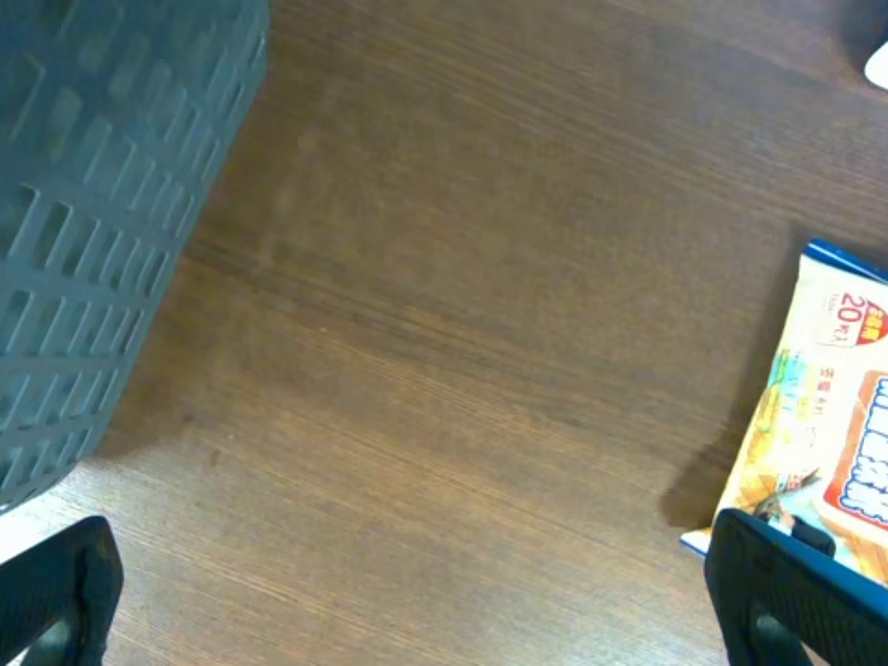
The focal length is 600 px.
- Side offset from my fingertips to the packet (metres)?
- 0.271 m to the right
- Would the packet remain out ahead of the end effector after it moves 0.11 m forward? Write 1 for yes and 0 for no.
- 1
